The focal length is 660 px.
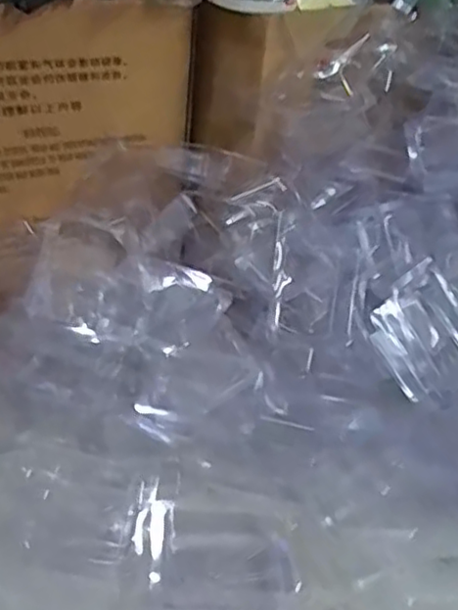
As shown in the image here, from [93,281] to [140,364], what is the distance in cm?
7.5

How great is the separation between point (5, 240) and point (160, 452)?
0.810 feet

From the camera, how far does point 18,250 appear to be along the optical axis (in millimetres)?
588

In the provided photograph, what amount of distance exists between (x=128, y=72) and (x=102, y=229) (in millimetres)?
143

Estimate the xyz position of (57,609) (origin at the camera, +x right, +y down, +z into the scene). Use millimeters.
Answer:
(-99, 175, 373)

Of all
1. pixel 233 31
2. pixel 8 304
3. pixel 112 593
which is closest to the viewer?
pixel 112 593

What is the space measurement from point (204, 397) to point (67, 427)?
0.104 metres

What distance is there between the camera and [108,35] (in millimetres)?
534

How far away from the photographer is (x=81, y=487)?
0.442 m

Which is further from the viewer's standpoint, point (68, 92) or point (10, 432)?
point (68, 92)

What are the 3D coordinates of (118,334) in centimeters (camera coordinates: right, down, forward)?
(-8.5, 2.3, 50.4)

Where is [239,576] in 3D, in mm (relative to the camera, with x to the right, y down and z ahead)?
(6, 166, 406)

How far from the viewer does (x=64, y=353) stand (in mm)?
495

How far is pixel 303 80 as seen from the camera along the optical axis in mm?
570

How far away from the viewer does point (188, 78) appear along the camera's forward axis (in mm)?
590

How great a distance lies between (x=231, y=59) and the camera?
1.860ft

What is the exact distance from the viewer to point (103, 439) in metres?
0.469

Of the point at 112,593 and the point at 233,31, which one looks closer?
the point at 112,593

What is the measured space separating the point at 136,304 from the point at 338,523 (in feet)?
0.708

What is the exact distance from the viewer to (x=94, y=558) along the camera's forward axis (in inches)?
15.81

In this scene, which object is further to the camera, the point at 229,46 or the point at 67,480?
the point at 229,46

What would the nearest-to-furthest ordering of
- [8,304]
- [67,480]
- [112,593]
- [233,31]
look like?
[112,593]
[67,480]
[8,304]
[233,31]

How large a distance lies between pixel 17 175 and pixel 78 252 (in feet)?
0.339
